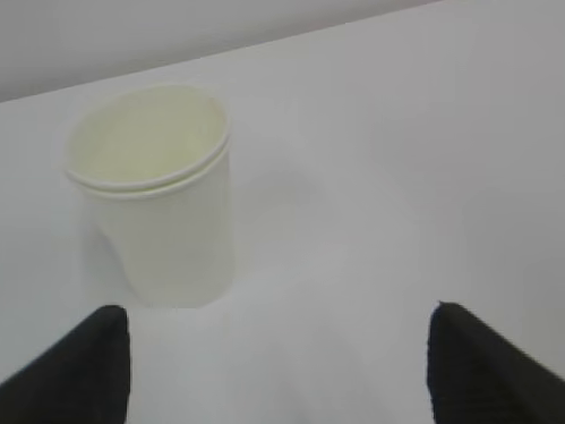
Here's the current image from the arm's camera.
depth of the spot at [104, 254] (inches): 11.9
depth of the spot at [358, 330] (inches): 10.1
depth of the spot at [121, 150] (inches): 10.1
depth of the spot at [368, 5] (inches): 21.0
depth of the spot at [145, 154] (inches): 10.5
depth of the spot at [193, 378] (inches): 9.5
